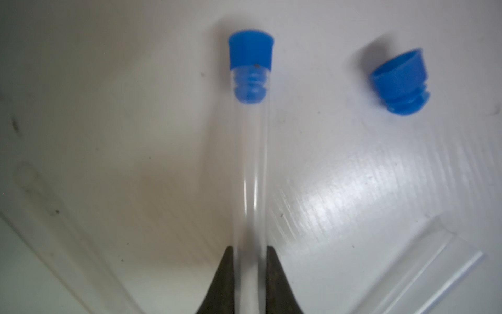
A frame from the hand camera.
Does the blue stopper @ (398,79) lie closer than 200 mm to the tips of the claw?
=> yes
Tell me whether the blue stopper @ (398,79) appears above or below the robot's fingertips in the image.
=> above
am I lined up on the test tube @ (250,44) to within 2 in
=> no
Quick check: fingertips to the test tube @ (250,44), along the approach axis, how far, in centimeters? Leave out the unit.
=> 1.4
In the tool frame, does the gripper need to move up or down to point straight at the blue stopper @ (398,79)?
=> up
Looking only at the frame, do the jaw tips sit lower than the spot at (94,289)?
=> no
